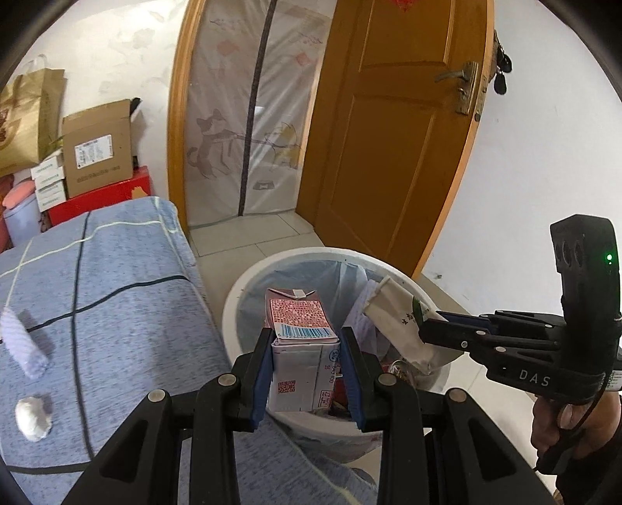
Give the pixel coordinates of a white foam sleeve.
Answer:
[21, 344]

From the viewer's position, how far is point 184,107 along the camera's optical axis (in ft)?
2.085

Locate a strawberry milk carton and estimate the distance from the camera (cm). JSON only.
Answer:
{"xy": [299, 323], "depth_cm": 12.5}

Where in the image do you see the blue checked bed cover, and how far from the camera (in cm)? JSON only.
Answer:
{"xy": [128, 311], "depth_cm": 18.0}

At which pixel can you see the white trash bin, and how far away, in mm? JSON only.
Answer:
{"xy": [249, 288], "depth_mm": 252}

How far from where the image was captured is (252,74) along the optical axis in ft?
2.871

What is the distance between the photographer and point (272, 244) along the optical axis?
4.164 ft

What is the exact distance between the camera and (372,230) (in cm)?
90.9

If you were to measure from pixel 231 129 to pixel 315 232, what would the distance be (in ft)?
2.535

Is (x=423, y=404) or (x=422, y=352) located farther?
(x=422, y=352)

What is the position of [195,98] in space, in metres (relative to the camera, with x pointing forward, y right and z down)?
(0.813, -0.533, -0.815)

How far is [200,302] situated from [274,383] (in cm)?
14.9

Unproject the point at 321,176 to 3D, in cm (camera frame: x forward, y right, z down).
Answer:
(128.8, 7.3, -54.0)

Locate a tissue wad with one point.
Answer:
(33, 418)

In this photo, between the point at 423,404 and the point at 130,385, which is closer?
the point at 423,404

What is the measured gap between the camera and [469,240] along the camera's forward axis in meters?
0.878

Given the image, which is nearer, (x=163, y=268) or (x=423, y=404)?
(x=423, y=404)

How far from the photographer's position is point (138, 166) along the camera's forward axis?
66.0 centimetres

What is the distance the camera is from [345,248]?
1.123 meters

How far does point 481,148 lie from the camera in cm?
70.0

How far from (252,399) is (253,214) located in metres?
1.486

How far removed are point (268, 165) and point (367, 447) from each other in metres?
1.402
